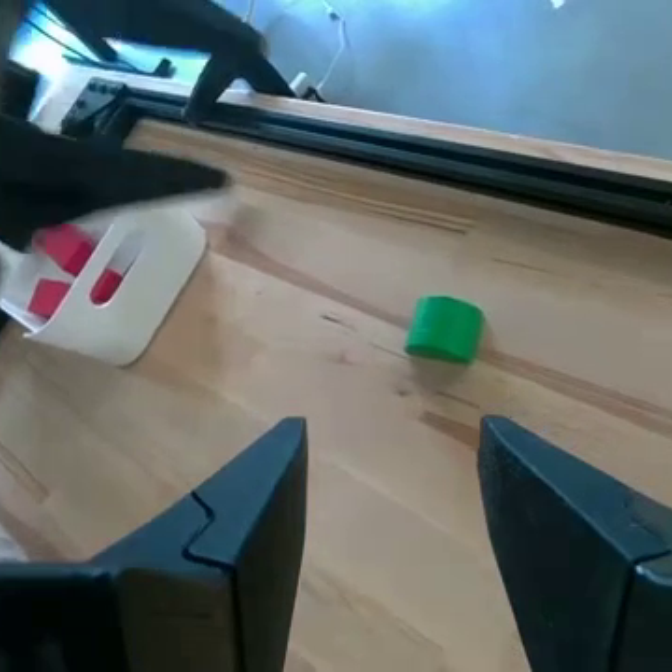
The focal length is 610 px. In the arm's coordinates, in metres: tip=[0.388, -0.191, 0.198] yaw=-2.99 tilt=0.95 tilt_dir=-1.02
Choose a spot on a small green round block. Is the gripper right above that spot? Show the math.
Small green round block: pixel (448, 320)
Spot straight below the gripper: (587, 570)
Gap right in the image: about -0.045 m
Gap up in the image: about 0.127 m
Image right, in the arm's axes = (cos(yaw), sin(yaw)) = (cos(-2.99), sin(-2.99)) = (-0.989, -0.151)
Image up, in the arm's axes = (-sin(yaw), cos(yaw)) = (0.151, -0.989)
Move = gap right * image right + gap up * image up = -0.045 * (-0.989, -0.151) + 0.127 * (0.151, -0.989) = (0.064, -0.119) m
Goal = tip + move = (0.388, -0.191) + (0.064, -0.119) = (0.452, -0.310) m
Length of the move = sqrt(0.064^2 + (-0.119)^2) = 0.135 m
Lined up (within 0.02 m)? 0.135 >= 0.02, so no
